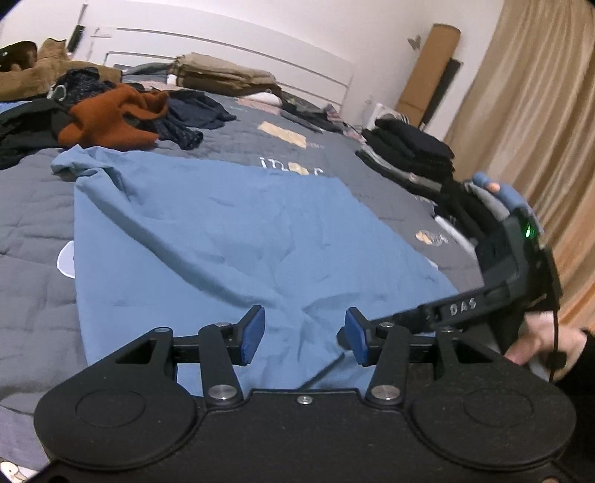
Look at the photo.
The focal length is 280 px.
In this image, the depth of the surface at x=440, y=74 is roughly 1690 millimeters.
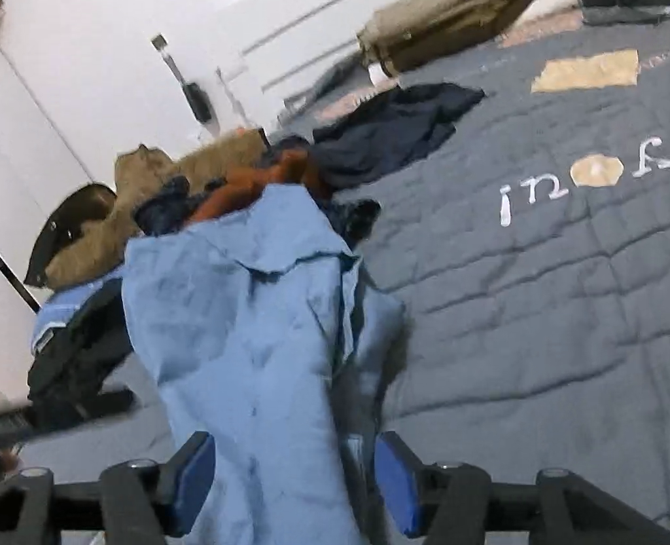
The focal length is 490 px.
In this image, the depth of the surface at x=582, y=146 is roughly 472 millimeters.
